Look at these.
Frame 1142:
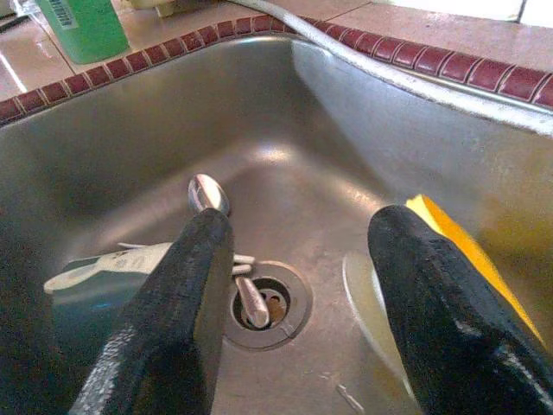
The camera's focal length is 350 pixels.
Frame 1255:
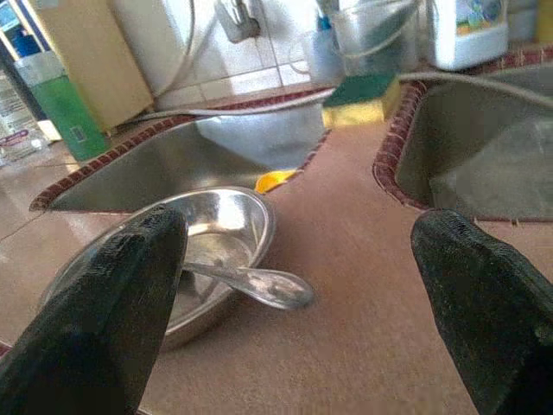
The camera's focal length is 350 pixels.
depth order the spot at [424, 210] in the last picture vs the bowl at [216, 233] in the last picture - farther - the bowl at [216, 233] in the last picture
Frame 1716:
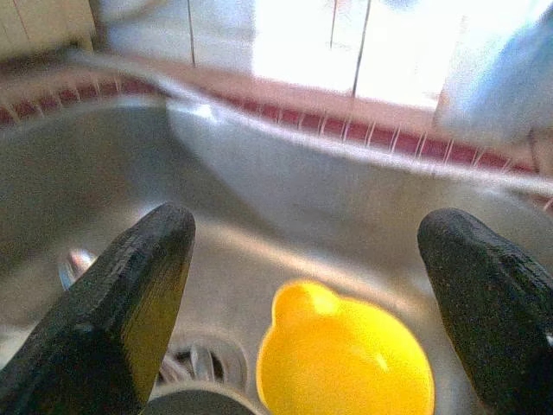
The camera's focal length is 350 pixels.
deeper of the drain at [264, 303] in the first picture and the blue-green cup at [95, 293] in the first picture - the drain
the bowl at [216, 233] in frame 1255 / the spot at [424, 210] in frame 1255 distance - 14 centimetres
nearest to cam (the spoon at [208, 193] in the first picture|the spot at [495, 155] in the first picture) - the spot at [495, 155] in the first picture
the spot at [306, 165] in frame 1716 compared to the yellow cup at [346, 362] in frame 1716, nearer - the yellow cup at [346, 362] in frame 1716
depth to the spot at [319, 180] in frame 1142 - 36 centimetres
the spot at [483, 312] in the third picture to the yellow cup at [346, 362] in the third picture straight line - 20 centimetres
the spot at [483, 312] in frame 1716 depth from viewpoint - 7 centimetres
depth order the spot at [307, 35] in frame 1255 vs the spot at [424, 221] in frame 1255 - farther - the spot at [307, 35] in frame 1255
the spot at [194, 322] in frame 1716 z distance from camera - 31 centimetres
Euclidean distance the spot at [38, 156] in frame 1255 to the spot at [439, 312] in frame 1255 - 88 centimetres
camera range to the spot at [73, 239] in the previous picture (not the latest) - 33 centimetres
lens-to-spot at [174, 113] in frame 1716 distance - 33 centimetres
